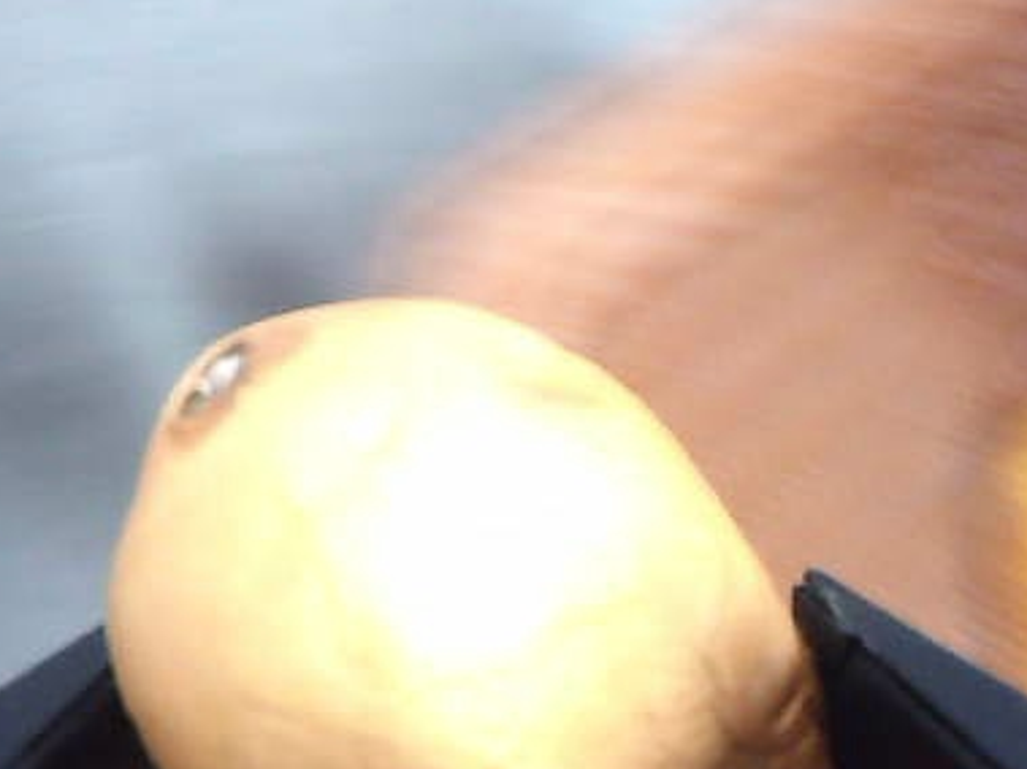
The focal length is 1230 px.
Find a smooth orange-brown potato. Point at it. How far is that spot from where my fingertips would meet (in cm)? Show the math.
Where the fingertips would meet: pixel (496, 616), depth ≈ 13.3 cm
Smooth orange-brown potato: pixel (456, 648), depth ≈ 9.1 cm
Forward = object depth - fingertip depth = 9.1 - 13.3 = -4.2 cm
Right of the fingertips ≈ -0.3 cm
Down from the fingertips ≈ -0.6 cm
Straight-line distance = √(forward² + right² + down²) = √((-4.2)² + (-0.3)² + (-0.6)²) = 4.3 cm
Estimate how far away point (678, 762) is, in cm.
10.0
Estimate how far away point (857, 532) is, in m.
0.348
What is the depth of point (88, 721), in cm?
11.3
